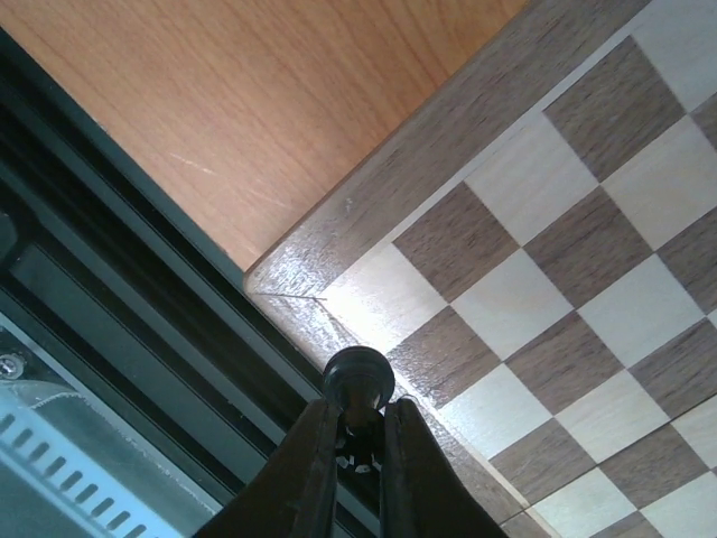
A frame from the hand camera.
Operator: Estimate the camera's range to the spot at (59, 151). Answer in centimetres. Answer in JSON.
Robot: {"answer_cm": 19.3}
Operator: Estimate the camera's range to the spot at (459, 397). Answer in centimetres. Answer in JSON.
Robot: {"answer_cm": 16.3}
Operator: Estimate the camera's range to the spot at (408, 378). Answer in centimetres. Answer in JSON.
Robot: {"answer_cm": 16.2}
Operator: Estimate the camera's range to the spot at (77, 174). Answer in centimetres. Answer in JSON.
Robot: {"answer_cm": 19.6}
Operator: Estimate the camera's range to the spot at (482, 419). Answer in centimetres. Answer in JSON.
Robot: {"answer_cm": 16.5}
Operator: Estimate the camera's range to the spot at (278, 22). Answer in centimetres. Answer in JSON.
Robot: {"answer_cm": 15.3}
